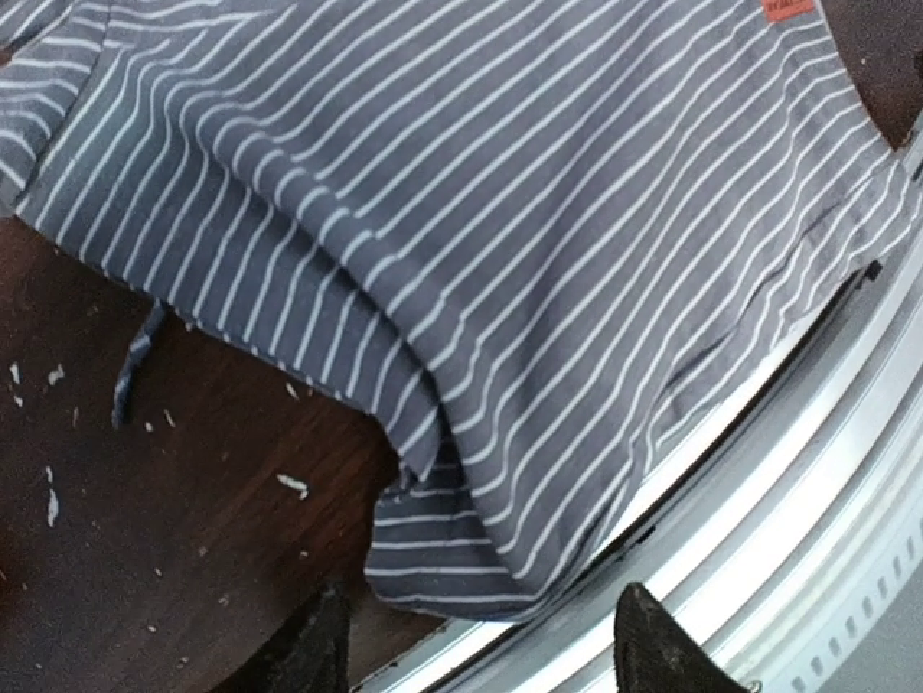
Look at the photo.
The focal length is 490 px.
The striped cloth at (524, 227) - up or down from the gripper's centerline in the wrist image? up
Along the line the hand is pointing, how far ahead of the fingertips does the striped cloth at (524, 227) lie? Give it in cm. Say it as you would aloud. five centimetres
Compute the lateral displacement of the striped cloth at (524, 227) from the center of the fingertips. Give it in cm. Say it as you would aloud. right: one centimetre
